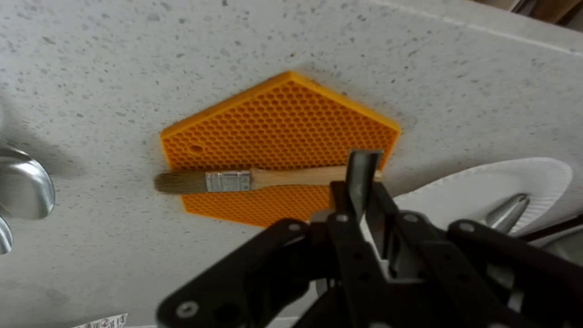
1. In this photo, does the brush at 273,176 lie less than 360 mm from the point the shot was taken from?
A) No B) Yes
B
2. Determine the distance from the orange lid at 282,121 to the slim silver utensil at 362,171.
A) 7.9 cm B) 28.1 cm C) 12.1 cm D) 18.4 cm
A
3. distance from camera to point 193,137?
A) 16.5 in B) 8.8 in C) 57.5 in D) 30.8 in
B
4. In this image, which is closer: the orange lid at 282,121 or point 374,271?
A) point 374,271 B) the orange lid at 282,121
A
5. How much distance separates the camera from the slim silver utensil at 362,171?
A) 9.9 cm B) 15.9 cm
B
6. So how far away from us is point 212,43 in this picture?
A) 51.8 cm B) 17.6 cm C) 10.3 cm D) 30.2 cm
B
